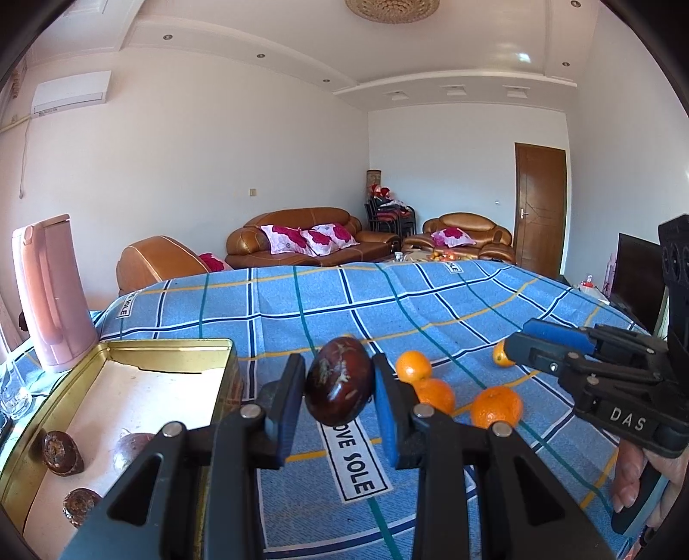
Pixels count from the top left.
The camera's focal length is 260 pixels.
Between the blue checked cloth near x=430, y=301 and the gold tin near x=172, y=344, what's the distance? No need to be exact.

385mm

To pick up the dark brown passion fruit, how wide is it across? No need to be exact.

28mm

